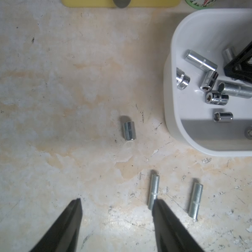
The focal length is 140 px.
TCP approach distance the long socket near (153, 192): 80 mm
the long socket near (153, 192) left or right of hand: right
